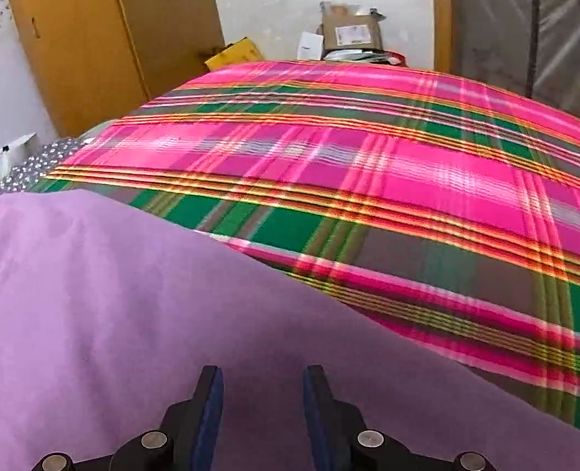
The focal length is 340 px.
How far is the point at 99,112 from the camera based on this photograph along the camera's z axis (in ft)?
3.842

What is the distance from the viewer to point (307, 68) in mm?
529

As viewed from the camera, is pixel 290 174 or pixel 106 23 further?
pixel 106 23

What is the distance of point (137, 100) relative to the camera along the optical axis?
1.086 metres

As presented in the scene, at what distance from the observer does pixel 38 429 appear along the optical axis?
0.357 feet

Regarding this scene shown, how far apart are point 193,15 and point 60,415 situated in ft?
5.017

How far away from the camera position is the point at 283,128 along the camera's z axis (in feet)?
1.085

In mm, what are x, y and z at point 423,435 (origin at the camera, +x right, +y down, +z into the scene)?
(51, 71, 102)

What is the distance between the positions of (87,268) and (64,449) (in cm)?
11.4

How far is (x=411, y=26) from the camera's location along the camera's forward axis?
104.6 cm

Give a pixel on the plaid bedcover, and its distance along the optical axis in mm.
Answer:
(377, 174), 250 mm

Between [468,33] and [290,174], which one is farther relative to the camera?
[468,33]

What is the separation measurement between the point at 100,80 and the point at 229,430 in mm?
1367

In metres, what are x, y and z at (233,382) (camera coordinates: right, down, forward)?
(-0.023, 0.059, 0.127)

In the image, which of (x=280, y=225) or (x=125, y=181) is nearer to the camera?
(x=280, y=225)

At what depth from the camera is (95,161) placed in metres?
0.351

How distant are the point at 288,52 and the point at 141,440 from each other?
1.531 metres

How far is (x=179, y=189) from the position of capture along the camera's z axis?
0.871 feet
